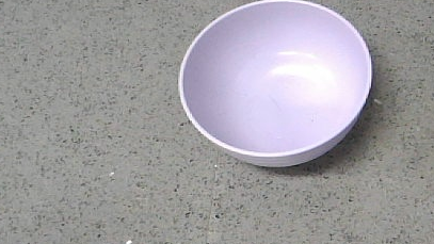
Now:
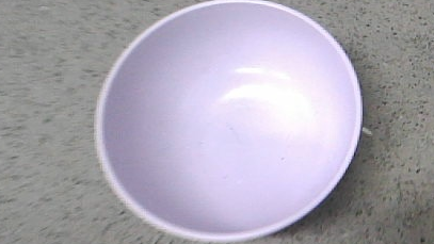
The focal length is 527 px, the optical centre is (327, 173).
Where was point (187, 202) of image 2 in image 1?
[242, 143]
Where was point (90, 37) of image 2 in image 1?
[164, 38]
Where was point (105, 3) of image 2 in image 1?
[175, 14]
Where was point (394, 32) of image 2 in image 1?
[398, 31]
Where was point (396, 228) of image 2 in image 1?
[401, 169]
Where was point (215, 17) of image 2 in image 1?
[264, 12]
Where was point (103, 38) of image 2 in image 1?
[174, 38]
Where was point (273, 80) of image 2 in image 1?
[305, 61]
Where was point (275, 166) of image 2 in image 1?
[307, 124]
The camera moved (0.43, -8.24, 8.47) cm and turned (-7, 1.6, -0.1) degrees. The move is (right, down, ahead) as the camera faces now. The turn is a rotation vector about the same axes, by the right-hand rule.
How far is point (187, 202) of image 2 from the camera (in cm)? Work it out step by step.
In image 1: (242, 143)
Lens distortion: small
Corrected for the turn = (242, 143) rotated by (7, -1.6, 0.1) degrees = (226, 77)
Shift in y = 77 − 202 = -125 px
Pixels from centre = 77 − 173 = -96 px
Depth = (focal length × move down − pixels from centre × move ahead) ÷ shift = (527 × (-8.24) − (-96) × 8.47) ÷ (-125) = (-4342.48 − (-813.12)) ÷ (-125) = -3529.36 ÷ (-125) = 28.2 cm
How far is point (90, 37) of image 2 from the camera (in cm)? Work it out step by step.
In image 1: (164, 38)
Lens distortion: small
Corrected for the turn = (164, 38) rotated by (7, -1.6, 0.1) degrees = (141, -35)
Shift in y = -35 − 37 = -72 px
Pixels from centre = -35 − 173 = -208 px
Depth = (focal length × move down − pixels from centre × move ahead) ÷ shift = (527 × (-8.24) − (-208) × 8.47) ÷ (-72) = (-4342.48 − (-1761.76)) ÷ (-72) = -2580.72 ÷ (-72) = 35.8 cm
